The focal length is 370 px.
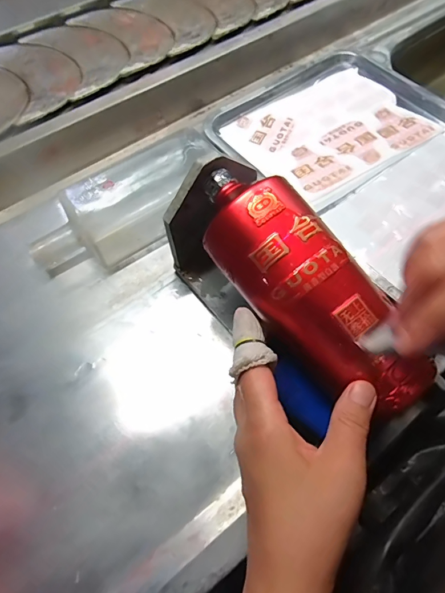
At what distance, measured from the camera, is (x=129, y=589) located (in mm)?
267

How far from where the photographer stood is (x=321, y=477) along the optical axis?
203mm

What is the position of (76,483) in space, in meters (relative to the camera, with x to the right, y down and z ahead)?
(-0.121, 0.155, 0.304)

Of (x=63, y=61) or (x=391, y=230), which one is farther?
(x=63, y=61)

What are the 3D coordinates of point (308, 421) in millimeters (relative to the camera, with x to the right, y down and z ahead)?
(63, 92, 271)

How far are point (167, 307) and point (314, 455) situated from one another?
21.2 centimetres

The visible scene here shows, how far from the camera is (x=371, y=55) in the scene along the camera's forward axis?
1.814 feet

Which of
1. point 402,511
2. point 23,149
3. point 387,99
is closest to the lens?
point 402,511

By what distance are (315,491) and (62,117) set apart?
48.7cm

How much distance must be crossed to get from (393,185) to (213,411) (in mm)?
335

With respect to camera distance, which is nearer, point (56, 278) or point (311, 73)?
point (56, 278)

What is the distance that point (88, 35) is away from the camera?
1.809 ft

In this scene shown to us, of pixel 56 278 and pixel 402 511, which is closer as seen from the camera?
pixel 402 511

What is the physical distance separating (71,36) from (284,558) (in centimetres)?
68.5

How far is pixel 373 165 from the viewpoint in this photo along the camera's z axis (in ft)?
1.493

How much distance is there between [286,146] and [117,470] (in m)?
0.413

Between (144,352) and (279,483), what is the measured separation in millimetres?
191

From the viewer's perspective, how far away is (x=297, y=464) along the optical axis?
0.207 meters

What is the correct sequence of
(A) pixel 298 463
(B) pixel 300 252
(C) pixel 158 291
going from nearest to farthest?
1. (A) pixel 298 463
2. (B) pixel 300 252
3. (C) pixel 158 291

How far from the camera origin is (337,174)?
44.7 cm

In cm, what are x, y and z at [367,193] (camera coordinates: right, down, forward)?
(17.2, -12.3, 43.5)

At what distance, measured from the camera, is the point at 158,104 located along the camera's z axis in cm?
51.1

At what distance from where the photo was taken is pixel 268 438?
0.700 feet
